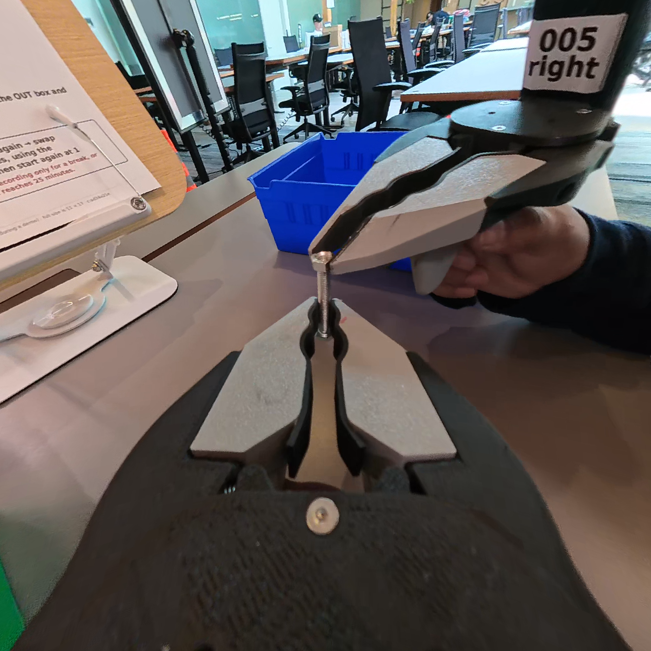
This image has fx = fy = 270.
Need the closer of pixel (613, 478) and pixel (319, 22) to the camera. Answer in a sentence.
Between pixel (319, 22) and pixel (613, 478), the nearer to the camera turns out to be pixel (613, 478).
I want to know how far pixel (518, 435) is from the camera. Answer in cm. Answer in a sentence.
From the look of it, pixel (518, 435) is 20 cm from the camera.
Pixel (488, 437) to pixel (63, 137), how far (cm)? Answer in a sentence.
A straight line from pixel (488, 437) to pixel (63, 137) would be 37 cm long.
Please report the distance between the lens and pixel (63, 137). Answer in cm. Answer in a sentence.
Pixel (63, 137) has a depth from the camera of 23 cm.
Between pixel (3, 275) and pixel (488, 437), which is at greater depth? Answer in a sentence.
Comparing pixel (488, 437) and pixel (3, 275), the more distant object is pixel (3, 275).
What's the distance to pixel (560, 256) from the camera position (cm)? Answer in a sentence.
The distance from the camera to pixel (560, 256) is 17 cm.
